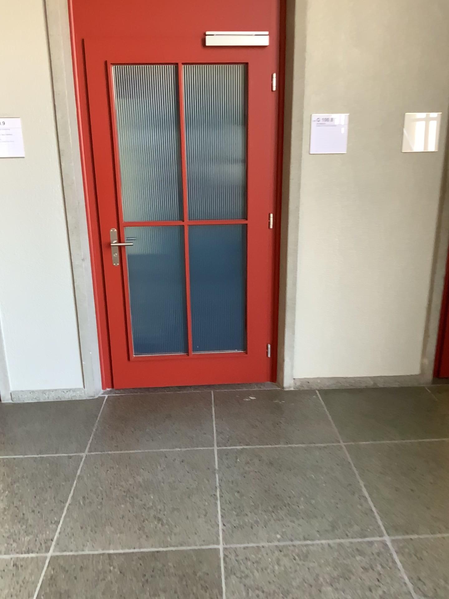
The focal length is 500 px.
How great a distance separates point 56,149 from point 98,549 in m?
2.04

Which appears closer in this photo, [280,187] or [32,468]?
[32,468]

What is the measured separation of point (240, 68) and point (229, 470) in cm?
217

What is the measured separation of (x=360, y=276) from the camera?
3123 millimetres

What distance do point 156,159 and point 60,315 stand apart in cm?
112

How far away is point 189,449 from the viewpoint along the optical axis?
2654 millimetres

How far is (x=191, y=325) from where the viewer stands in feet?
10.6

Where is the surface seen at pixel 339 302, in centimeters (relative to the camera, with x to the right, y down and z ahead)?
(74, 6, 317)

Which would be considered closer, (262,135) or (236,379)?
(262,135)

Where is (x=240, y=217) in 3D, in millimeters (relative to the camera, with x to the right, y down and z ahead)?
(107, -463, 3062)

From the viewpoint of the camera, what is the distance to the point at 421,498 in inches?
89.3

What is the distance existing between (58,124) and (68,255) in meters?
0.74

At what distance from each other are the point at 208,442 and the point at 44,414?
41.5 inches

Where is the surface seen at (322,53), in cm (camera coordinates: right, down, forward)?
(55, -131, 273)

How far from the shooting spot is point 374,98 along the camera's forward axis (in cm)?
282

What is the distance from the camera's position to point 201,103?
113 inches

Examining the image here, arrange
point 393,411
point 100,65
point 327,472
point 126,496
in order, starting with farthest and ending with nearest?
point 393,411
point 100,65
point 327,472
point 126,496

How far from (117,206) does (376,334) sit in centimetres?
184

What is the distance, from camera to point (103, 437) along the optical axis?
277 centimetres

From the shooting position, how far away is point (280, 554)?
6.49 feet

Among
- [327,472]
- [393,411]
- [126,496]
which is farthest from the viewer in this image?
[393,411]

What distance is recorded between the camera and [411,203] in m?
3.01
